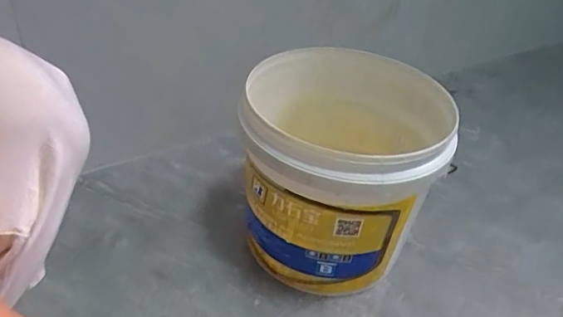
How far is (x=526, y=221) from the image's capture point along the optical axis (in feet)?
2.666

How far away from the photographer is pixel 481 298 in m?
0.674

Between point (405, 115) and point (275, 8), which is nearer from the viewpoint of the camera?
point (405, 115)

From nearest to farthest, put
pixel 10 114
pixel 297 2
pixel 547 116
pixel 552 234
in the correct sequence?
pixel 10 114, pixel 552 234, pixel 297 2, pixel 547 116

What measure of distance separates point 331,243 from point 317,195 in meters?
0.079

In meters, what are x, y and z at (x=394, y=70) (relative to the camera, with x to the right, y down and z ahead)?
(0.151, -0.118, 0.657)

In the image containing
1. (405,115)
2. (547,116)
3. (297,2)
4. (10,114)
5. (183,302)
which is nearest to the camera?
(10,114)

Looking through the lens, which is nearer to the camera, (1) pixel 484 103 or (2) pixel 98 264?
(2) pixel 98 264

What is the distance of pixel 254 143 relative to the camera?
558mm

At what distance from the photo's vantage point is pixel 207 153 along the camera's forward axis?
88.7cm

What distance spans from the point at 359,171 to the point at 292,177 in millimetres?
73

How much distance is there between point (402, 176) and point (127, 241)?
16.00 inches

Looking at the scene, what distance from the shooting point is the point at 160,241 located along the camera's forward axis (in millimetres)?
705

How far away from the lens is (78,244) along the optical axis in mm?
691

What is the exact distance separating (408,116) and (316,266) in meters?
0.258

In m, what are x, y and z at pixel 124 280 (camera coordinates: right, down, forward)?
(-0.207, 0.160, 0.648)

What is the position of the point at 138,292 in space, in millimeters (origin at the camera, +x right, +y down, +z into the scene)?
(-185, 173, 635)

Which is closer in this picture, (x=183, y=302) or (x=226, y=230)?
(x=183, y=302)

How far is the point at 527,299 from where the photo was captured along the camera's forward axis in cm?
67.8

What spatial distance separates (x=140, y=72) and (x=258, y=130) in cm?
37.1

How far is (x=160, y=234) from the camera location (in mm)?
717

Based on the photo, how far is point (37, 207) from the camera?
29.5cm

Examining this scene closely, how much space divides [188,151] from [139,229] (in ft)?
0.651
